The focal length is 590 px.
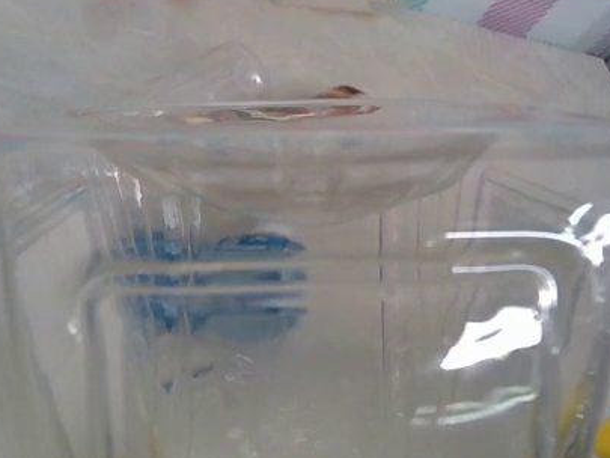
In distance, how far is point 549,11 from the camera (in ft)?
2.522

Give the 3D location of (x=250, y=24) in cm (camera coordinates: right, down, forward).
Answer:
(-5.1, -19.3, 56.7)

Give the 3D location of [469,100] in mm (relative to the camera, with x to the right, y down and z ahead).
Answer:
(183, -143, 661)

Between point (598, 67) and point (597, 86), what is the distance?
4.9 centimetres

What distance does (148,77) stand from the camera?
484 mm

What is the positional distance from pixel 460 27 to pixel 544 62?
135 millimetres

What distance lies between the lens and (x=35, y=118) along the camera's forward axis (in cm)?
42.3

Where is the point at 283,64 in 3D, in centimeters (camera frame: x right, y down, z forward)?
(-1.9, -15.4, 56.0)

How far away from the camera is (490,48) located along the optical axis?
28.85 inches

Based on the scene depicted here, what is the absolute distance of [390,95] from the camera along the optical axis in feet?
1.988

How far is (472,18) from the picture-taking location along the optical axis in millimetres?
754

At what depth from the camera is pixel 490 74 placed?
704 millimetres

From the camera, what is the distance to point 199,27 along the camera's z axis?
0.537 meters

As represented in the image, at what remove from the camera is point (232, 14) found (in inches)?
22.18
